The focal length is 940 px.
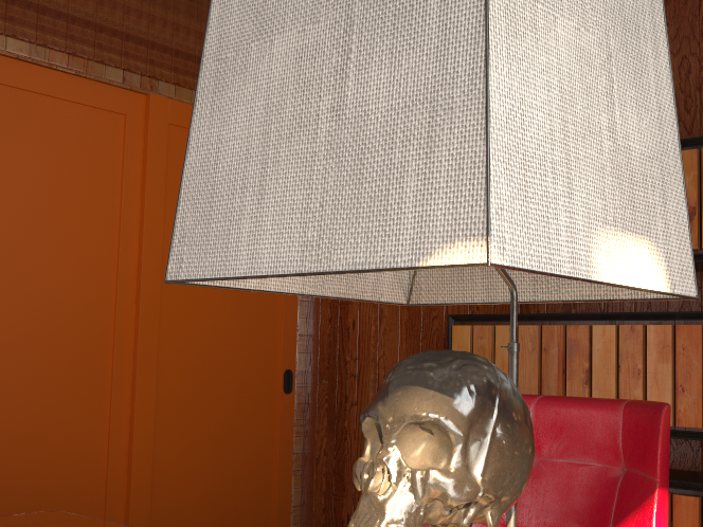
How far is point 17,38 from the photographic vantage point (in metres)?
3.36

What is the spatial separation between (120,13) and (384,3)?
10.7 feet

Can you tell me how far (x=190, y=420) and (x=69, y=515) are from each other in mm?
1575

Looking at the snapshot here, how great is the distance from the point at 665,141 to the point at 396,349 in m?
3.26

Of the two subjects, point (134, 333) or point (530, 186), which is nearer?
point (530, 186)

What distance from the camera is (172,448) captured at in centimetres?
380

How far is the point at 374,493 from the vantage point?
712 millimetres

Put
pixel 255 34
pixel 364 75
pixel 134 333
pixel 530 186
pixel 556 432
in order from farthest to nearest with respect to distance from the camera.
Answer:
1. pixel 134 333
2. pixel 556 432
3. pixel 255 34
4. pixel 364 75
5. pixel 530 186

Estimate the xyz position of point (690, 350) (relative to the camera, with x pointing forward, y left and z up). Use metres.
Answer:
(2.81, -1.03, -0.26)

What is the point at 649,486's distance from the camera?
1935mm

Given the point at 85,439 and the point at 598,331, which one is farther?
the point at 85,439

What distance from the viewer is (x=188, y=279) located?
0.74 metres

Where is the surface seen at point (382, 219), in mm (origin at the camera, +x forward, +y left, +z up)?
(618, -21, 29)

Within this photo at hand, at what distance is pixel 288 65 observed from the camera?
0.71 meters

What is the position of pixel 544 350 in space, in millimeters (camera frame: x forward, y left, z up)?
(3154, -653, -295)

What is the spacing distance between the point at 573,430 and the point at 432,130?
5.83 feet

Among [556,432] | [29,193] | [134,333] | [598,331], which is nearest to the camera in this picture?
[556,432]

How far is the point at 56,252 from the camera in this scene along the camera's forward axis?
11.5 feet

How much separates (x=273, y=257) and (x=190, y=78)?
3.38m

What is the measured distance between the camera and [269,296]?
4.23 m

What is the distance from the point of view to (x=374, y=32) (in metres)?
0.65

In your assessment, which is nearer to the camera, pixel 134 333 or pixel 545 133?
pixel 545 133
